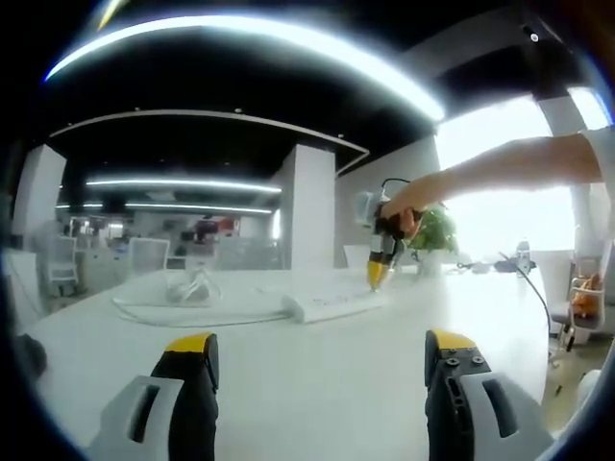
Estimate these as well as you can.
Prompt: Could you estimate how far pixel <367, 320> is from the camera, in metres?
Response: 0.293 m

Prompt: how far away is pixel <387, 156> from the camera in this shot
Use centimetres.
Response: 305.8 cm

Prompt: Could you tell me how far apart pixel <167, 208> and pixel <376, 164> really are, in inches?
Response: 176.4 in

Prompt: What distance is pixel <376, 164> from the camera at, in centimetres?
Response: 334.1 cm

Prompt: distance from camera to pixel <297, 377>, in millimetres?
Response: 147 mm

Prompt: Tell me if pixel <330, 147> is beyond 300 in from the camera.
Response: No

